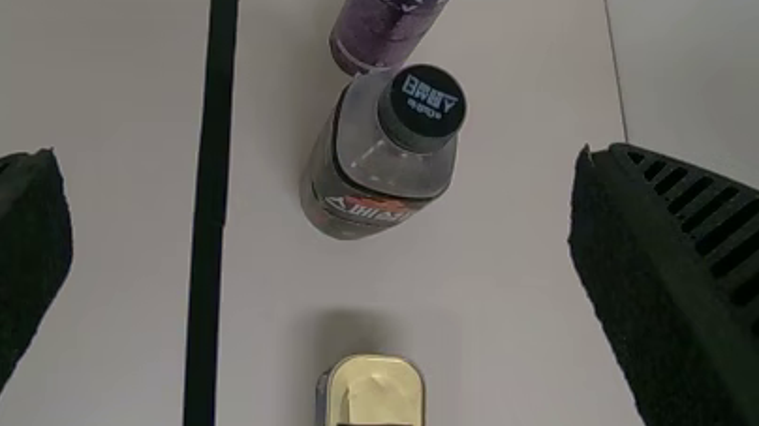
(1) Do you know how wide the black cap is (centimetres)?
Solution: 4.2 cm
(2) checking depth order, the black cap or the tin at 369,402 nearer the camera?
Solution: The black cap
